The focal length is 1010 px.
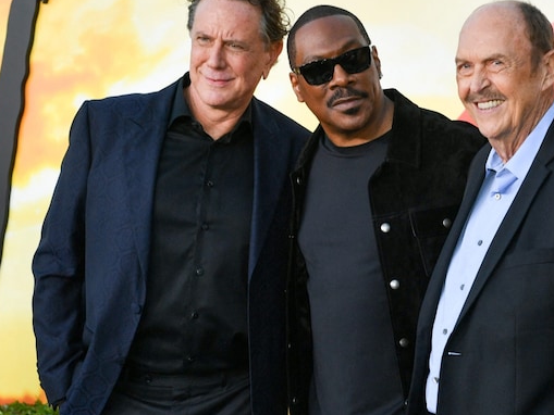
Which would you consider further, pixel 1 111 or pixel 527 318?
pixel 1 111

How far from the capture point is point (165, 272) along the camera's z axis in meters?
2.61

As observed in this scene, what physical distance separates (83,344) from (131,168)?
19.4 inches

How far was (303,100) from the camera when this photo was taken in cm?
263

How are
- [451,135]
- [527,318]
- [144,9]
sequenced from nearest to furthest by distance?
[527,318]
[451,135]
[144,9]

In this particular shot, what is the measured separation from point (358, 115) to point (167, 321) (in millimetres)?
713

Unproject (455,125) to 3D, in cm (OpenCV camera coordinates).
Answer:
(46, -21, 257)

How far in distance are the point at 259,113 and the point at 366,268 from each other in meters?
0.64

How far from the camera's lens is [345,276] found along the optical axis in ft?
7.90

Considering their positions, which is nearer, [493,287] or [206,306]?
[493,287]

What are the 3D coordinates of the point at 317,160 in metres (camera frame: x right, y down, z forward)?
(0.10, -0.12, 2.62)

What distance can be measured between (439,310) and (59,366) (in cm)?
111

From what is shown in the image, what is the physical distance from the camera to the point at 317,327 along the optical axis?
2459 mm

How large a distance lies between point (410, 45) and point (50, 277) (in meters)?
1.83

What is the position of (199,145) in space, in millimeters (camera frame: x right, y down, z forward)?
(-206, -167, 2715)

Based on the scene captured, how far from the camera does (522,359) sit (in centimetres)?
186

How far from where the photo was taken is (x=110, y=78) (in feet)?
16.0

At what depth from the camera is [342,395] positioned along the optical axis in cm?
237

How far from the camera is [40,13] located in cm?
518

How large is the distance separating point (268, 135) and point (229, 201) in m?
0.24

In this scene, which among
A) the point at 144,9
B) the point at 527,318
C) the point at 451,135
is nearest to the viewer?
the point at 527,318

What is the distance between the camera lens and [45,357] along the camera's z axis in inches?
107

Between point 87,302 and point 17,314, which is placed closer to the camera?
point 87,302
